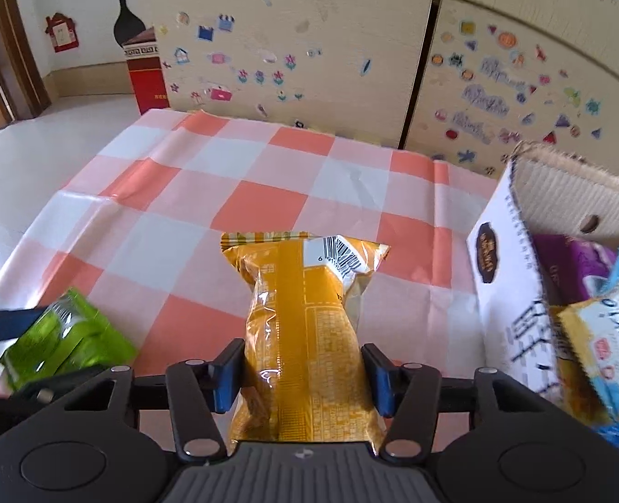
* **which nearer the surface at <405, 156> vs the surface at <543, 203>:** The surface at <543, 203>
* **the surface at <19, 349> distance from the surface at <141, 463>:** 162 mm
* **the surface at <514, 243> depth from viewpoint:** 157 mm
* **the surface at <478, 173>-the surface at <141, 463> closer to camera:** The surface at <141, 463>
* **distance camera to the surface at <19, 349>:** 135 mm
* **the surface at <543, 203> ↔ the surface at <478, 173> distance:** 133 mm
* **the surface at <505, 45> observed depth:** 201 mm
